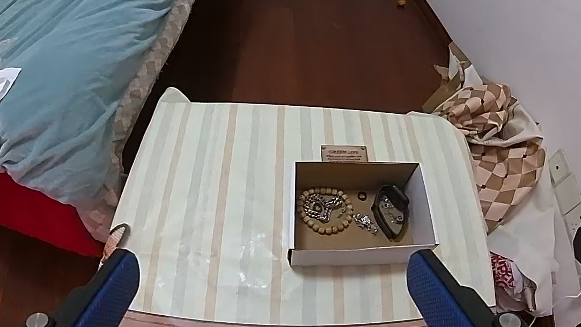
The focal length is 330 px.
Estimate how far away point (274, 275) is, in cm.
41.2
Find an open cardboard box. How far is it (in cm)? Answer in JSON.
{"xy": [426, 216], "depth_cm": 38.8}
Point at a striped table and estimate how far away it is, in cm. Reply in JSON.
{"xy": [215, 200], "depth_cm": 48.0}
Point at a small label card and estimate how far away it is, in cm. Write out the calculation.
Pixel: (345, 152)
Opposite edges: (321, 153), (367, 153)
Size in the image = 367 - 321 = 46 px
True size ≈ 7.6 cm
Depth = focal length · true size / size in the image = 330 · 7.6 / 46 = 54.5 cm
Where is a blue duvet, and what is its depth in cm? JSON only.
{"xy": [44, 49], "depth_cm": 47.2}
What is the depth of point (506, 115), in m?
0.796
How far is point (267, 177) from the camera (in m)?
0.500
